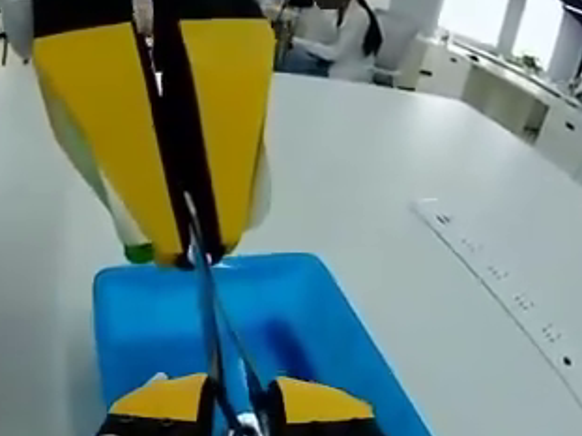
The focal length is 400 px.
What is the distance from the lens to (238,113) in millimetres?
76

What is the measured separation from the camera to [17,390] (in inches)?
6.01

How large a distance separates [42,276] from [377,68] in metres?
2.240

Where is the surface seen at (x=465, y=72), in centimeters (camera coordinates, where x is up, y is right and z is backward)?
(109.4, 136.8, -270.0)

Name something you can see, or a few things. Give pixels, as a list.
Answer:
- tweezers (214, 324)

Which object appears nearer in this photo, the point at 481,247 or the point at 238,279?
the point at 238,279

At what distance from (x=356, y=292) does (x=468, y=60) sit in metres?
2.990

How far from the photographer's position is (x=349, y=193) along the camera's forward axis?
15.79 inches

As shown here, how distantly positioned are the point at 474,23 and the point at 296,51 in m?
3.784

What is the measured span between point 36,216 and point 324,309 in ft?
0.732

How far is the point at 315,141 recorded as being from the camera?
0.494 metres

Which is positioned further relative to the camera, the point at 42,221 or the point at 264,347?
the point at 42,221

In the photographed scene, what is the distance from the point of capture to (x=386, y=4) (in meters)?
3.497

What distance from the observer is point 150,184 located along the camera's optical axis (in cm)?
6.7

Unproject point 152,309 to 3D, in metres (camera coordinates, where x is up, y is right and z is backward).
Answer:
(-0.048, -0.071, -0.193)

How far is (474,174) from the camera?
1.800 ft

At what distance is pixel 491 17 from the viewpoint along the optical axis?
14.530 ft
